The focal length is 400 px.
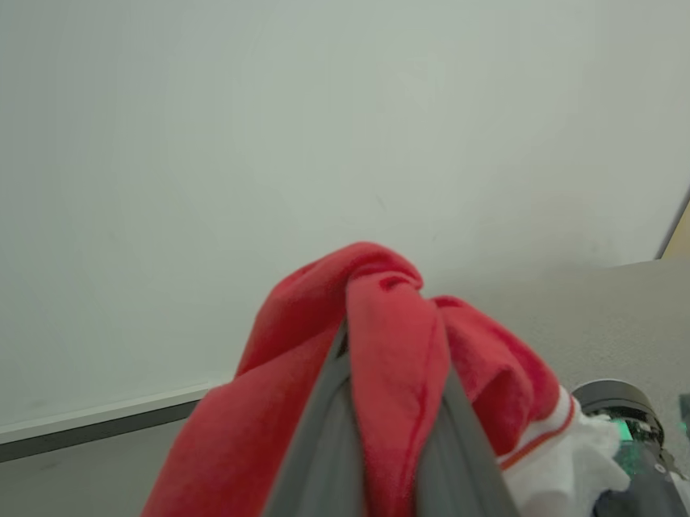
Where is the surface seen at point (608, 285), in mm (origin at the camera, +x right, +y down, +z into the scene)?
(465, 48, 673)

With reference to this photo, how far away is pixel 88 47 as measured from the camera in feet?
1.43

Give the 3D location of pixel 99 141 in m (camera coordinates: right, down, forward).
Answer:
(-0.295, -0.141, 0.484)

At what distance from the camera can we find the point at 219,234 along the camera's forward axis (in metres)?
0.61

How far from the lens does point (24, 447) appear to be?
616mm

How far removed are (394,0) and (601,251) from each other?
104.0 centimetres

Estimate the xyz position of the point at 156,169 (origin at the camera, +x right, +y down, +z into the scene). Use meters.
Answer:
(-0.247, -0.116, 0.528)

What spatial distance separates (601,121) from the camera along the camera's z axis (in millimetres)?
910

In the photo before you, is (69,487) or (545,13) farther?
(545,13)

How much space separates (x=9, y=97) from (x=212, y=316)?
0.39m

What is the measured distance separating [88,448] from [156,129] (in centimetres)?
51.9

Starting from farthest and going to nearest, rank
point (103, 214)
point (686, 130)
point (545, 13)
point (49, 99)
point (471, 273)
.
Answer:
point (686, 130), point (471, 273), point (545, 13), point (103, 214), point (49, 99)

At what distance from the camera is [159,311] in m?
0.62

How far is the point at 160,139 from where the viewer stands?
0.51 metres

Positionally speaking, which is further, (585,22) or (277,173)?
(585,22)

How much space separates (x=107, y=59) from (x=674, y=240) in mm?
1701

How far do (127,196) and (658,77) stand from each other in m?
1.23

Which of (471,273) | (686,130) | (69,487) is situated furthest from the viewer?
(686,130)

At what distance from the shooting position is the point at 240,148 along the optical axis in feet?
1.85

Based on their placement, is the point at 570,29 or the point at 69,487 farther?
the point at 570,29

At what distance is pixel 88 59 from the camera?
0.44m

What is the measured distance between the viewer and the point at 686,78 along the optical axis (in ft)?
3.31

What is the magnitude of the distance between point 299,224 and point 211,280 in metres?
0.16
